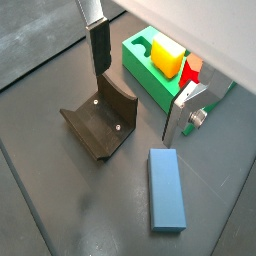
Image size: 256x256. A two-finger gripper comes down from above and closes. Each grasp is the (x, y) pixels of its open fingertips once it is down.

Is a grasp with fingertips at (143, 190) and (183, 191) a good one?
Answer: Yes

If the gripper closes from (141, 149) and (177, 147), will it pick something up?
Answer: No

